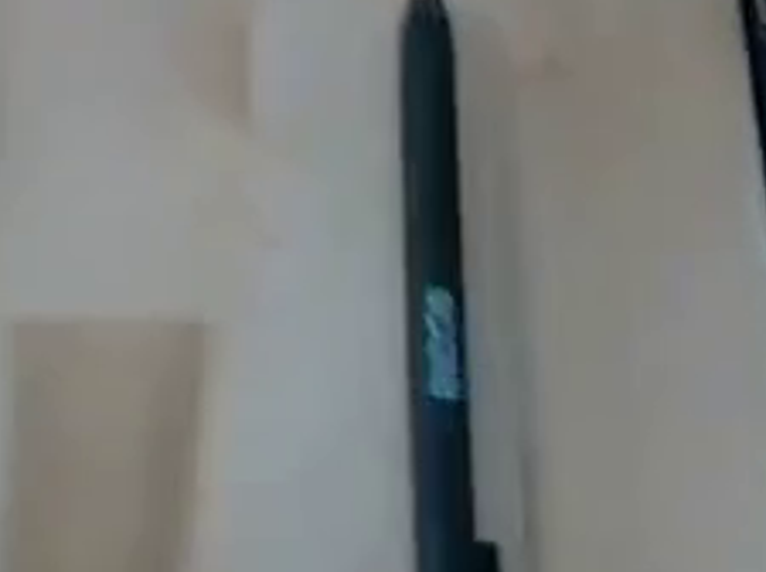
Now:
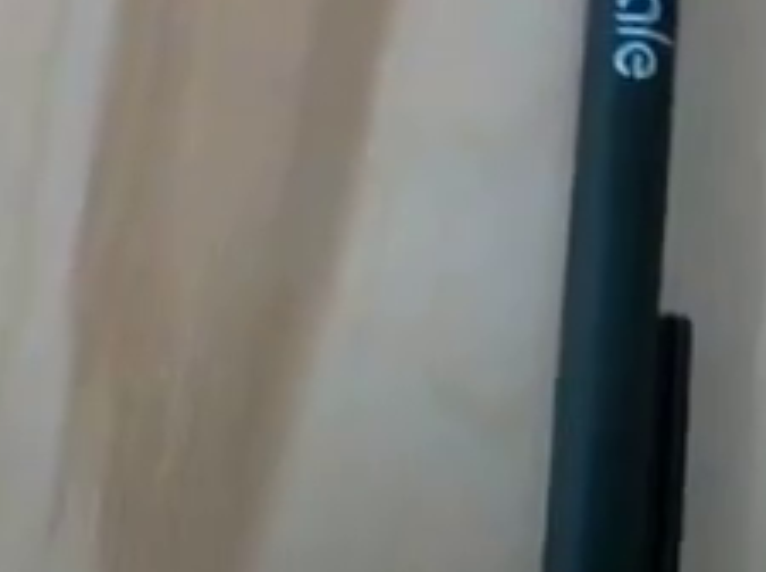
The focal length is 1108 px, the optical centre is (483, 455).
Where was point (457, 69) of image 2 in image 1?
[252, 443]
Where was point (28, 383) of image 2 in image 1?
out of view
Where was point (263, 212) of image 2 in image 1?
[122, 559]
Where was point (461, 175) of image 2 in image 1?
[260, 518]
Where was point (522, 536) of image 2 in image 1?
out of view
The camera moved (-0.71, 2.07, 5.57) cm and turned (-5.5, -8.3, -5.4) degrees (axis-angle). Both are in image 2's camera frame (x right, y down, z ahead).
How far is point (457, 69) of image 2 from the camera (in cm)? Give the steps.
Same point in image 1: (252, 443)
Lens distortion: small
Without the rotation = (252, 443) rotated by (5.5, 8.3, 5.4) degrees = (422, 323)
Disparity in y = 323 - 69 = 254 px
Pixels from centre = 323 - 455 = -132 px
Depth = (focal length · move down - pixels from centre · move ahead) / disparity = (1108 · 2.07 - (-132) · 5.57) / 254 = (2293.56 - (-735.24)) / 254 = 3028.8 / 254 = 11.9 cm
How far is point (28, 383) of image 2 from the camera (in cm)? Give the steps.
Same point in image 1: out of view, so can't triangulate
Depth by eye ≈ 11.2 cm
